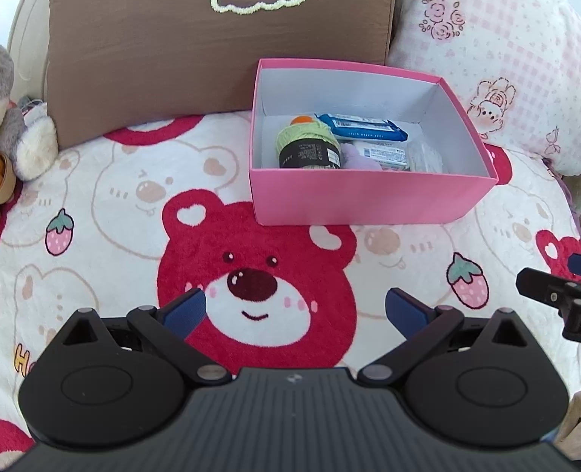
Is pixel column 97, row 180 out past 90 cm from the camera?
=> no
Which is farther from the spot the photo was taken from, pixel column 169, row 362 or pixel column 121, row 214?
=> pixel column 121, row 214
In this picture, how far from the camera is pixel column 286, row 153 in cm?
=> 31.8
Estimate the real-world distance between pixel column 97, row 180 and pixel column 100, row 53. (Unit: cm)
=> 21.3
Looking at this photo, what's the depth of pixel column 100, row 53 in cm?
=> 30.0
